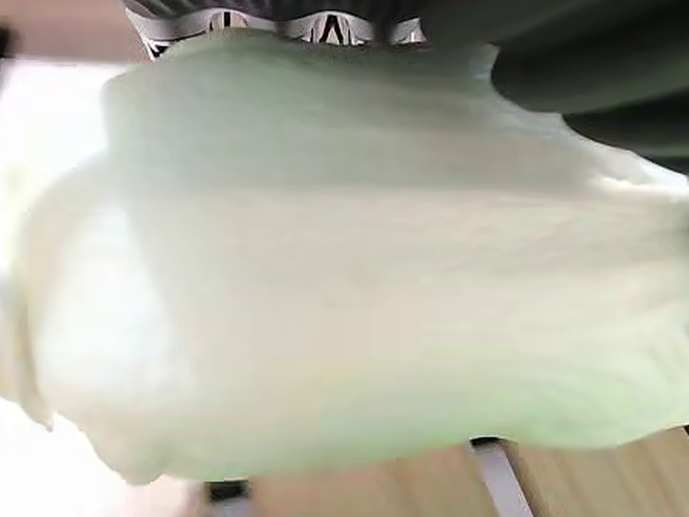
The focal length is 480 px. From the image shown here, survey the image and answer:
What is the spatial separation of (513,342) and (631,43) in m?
0.054

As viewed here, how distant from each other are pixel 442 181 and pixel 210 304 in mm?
46

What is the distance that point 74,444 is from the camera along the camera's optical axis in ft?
0.428

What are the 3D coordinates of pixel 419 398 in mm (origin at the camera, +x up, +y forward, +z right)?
(-25, 87, 14)

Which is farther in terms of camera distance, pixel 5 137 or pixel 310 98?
pixel 5 137

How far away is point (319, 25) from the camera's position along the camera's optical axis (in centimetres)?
8.5

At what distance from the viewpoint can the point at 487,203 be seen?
88mm

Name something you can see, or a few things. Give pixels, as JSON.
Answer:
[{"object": "pale green cabbage", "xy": [338, 315]}]

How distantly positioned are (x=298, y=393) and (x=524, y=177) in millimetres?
56

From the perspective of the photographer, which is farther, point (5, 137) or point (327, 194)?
point (5, 137)

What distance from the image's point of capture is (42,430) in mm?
130

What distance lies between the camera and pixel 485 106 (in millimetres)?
90

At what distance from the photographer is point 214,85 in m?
0.087

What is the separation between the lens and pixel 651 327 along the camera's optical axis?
0.094 metres

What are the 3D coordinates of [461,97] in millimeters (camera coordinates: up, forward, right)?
(30, 89, 21)

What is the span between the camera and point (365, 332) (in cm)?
8.5

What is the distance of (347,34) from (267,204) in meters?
0.036
